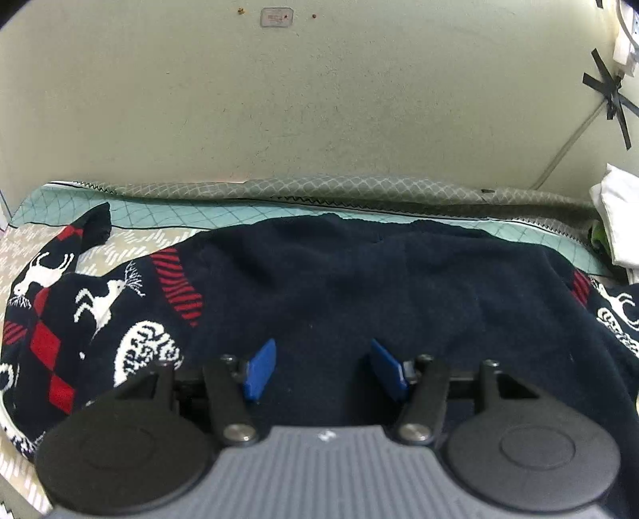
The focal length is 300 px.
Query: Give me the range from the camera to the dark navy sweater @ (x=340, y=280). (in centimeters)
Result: About 18.8 cm
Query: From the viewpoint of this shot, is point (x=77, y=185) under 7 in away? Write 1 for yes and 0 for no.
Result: 0
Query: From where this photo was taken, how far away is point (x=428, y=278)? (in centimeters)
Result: About 20.4 cm
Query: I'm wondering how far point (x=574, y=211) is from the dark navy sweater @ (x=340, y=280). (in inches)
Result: About 16.3 in
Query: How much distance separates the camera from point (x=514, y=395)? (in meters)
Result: About 0.076 m
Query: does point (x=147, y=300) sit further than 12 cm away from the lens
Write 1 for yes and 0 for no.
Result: 1
